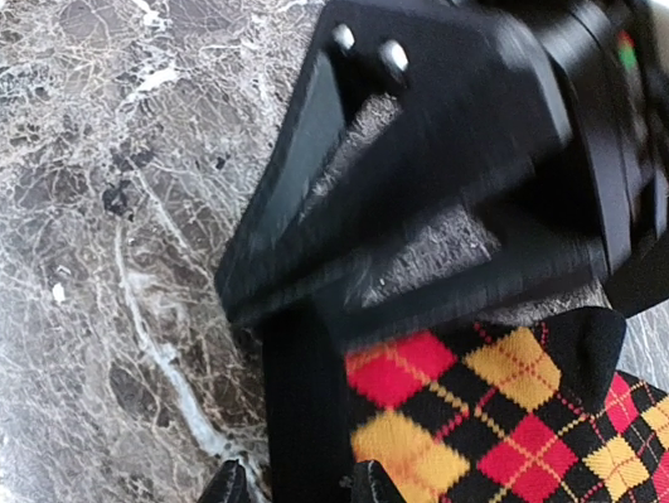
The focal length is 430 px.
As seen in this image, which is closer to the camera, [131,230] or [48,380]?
[48,380]

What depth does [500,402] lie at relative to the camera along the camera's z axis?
14.1 centimetres

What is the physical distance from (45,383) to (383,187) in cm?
8.8

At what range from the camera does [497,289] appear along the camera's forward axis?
0.093m

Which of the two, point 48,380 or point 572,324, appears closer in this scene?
point 48,380

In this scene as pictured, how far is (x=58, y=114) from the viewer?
0.117 metres

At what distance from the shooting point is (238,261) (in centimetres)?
9.4

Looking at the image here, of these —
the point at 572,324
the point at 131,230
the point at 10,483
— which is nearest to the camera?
the point at 10,483

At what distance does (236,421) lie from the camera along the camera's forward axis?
0.102 metres

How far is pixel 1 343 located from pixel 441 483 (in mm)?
128

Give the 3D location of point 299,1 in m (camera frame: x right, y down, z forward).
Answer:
(-0.018, -0.143, 0.219)

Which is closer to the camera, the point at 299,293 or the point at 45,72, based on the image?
the point at 299,293

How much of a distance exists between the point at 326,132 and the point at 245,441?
0.257 feet

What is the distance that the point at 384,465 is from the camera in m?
0.111

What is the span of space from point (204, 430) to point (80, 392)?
0.032 m

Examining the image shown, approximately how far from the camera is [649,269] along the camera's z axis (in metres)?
0.200

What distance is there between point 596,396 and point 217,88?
20.9cm

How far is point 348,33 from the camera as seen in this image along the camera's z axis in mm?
85

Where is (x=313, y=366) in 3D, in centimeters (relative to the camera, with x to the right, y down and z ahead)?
(-0.5, 2.8, 10.1)

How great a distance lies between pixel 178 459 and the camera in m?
0.090

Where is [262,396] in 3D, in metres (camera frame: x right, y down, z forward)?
(-0.019, 0.038, 0.108)

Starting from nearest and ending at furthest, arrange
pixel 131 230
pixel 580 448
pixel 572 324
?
pixel 131 230 → pixel 580 448 → pixel 572 324

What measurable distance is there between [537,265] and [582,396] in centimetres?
11.3
